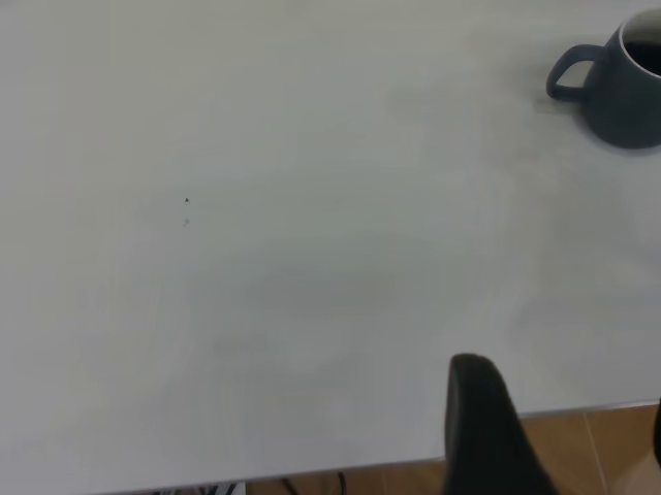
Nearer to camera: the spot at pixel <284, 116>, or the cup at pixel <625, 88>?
the cup at pixel <625, 88>
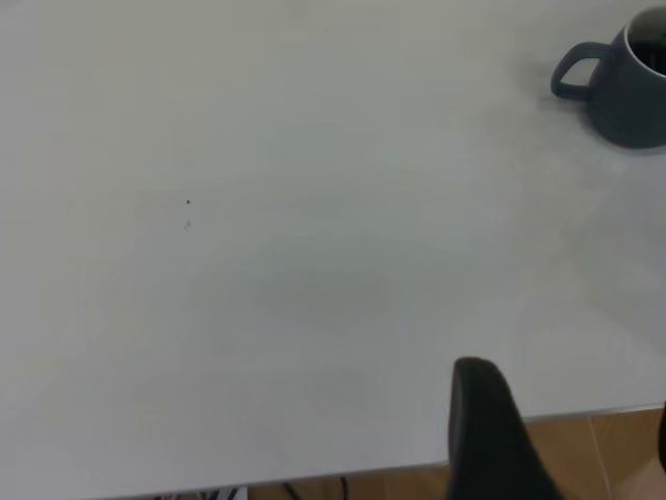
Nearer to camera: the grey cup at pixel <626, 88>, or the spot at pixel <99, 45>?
the grey cup at pixel <626, 88>
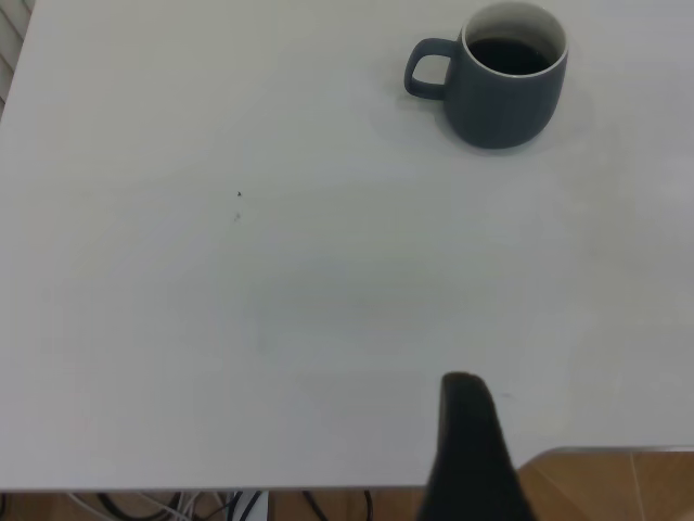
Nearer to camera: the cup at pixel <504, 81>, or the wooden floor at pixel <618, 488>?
the cup
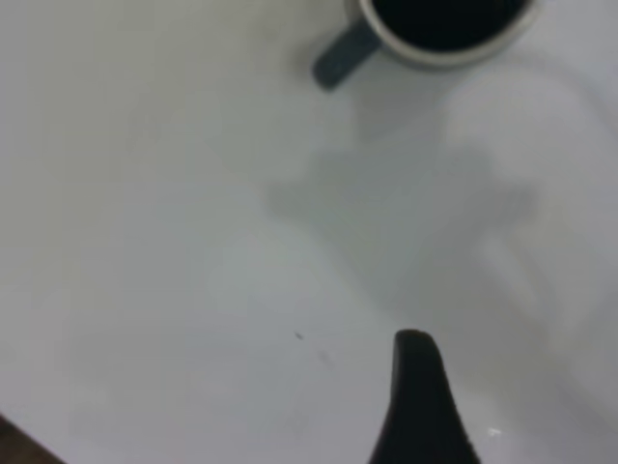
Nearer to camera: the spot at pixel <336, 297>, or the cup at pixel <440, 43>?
the cup at pixel <440, 43>
